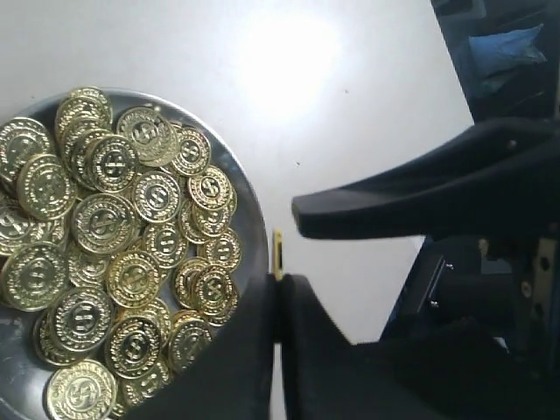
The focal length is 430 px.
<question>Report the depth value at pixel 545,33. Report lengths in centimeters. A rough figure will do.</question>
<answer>269 cm.</answer>
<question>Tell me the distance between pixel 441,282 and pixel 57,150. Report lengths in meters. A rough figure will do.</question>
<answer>Estimated: 0.45 m.</answer>
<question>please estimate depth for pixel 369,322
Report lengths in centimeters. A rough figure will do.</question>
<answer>Roughly 44 cm from the viewpoint.</answer>
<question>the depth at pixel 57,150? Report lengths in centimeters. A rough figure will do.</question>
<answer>The camera is 23 cm from pixel 57,150.</answer>
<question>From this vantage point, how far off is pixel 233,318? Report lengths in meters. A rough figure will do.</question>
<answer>Approximately 0.09 m.</answer>
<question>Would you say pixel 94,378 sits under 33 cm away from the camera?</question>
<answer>yes</answer>
